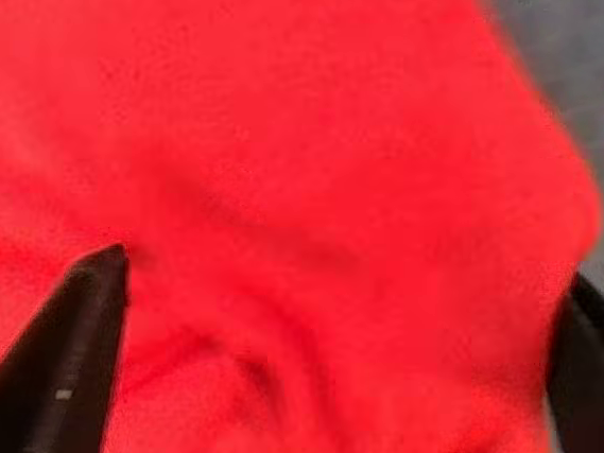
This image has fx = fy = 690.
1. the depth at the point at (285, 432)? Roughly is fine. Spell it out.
Fourteen centimetres.
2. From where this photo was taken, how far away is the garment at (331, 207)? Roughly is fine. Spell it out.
Thirteen centimetres.
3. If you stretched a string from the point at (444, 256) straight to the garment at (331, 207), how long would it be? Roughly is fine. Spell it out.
Two centimetres.
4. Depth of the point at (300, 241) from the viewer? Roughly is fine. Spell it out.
Thirteen centimetres.
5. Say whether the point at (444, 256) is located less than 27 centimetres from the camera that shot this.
Yes.
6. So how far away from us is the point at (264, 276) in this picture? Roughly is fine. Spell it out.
Thirteen centimetres.
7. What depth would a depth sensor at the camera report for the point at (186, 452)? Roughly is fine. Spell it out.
Fourteen centimetres.
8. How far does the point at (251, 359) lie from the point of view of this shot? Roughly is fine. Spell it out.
Fourteen centimetres.
